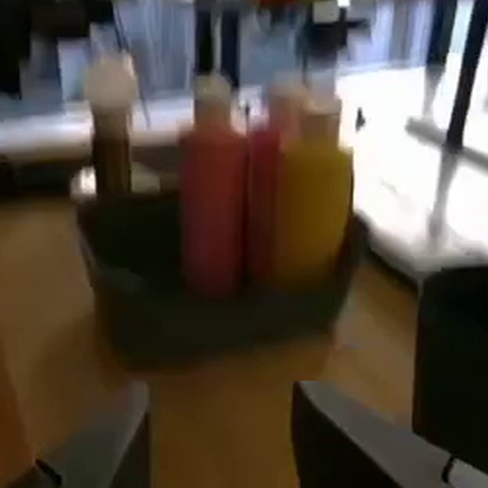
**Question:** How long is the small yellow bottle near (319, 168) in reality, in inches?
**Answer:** 5in.

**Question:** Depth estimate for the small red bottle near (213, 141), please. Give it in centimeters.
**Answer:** 44cm.

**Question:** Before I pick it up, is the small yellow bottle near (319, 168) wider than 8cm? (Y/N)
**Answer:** N.

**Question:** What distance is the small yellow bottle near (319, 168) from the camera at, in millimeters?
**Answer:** 407mm.

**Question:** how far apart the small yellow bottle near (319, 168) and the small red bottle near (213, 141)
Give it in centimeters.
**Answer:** 8cm.

